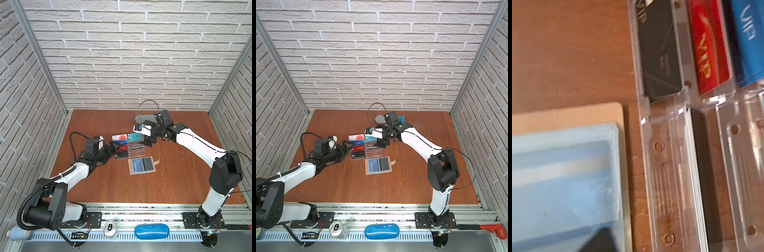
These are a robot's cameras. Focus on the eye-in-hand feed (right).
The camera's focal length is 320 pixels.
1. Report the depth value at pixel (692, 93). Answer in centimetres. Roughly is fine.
Roughly 24 centimetres from the viewpoint.
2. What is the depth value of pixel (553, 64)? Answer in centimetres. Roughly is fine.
Pixel (553, 64) sits about 27 centimetres away.
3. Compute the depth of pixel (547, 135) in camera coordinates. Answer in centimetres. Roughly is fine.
I'd estimate 26 centimetres.
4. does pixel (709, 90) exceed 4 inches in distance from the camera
yes
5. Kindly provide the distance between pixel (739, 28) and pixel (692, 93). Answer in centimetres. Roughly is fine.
Best guess: 6 centimetres.
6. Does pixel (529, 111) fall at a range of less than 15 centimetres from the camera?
no
